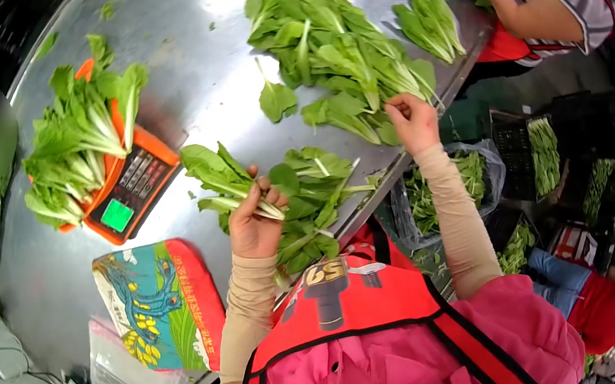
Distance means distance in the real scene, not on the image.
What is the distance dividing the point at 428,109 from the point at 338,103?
16.8 centimetres

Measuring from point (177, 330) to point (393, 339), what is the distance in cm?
49.2

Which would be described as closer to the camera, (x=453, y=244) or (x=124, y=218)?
(x=453, y=244)

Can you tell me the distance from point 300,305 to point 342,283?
0.177ft

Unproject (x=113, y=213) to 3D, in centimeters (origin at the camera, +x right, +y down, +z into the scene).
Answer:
(-37.3, 4.4, 39.8)

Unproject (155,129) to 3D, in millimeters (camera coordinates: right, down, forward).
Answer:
(-310, -126, 455)

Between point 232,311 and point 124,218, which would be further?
point 124,218

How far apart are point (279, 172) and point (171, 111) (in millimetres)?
258

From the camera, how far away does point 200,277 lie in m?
0.47

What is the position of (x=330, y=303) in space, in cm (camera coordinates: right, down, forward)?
(2.4, 11.8, 25.7)

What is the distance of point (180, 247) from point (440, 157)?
48.4 cm

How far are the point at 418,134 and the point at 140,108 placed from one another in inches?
20.78

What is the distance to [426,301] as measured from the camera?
0.770 ft

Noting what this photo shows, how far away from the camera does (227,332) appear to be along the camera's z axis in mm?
326

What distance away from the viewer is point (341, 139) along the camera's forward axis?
0.50 m

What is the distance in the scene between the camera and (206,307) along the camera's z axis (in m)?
0.48

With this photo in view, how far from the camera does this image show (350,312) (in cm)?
23.8

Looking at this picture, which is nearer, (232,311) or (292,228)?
(232,311)

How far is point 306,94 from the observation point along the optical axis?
0.48 m

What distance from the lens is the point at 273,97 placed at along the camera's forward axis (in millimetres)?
456

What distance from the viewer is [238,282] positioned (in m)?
0.33
